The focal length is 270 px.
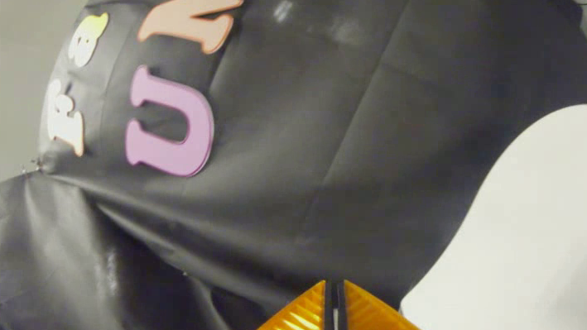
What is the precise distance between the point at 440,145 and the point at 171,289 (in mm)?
680

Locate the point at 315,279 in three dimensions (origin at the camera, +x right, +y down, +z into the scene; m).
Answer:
(0.038, 0.289, 0.539)

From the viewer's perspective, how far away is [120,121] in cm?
64.9

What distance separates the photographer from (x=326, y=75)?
1.449 feet

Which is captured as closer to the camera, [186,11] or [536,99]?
[536,99]

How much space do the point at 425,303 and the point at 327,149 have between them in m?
0.423

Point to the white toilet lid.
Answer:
(546, 241)

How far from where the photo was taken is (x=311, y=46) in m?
0.437

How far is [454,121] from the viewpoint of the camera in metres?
0.388

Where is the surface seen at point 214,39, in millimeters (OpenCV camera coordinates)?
(-182, -302, 492)

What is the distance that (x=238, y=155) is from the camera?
21.06 inches

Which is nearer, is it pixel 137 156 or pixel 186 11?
pixel 186 11

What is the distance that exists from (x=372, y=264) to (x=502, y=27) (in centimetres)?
60.5

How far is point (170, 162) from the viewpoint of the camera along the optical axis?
607 millimetres

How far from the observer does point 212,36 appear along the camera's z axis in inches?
19.35

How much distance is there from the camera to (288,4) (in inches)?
16.91

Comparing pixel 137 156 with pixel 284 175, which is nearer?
pixel 284 175

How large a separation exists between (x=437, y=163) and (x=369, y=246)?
22.5cm
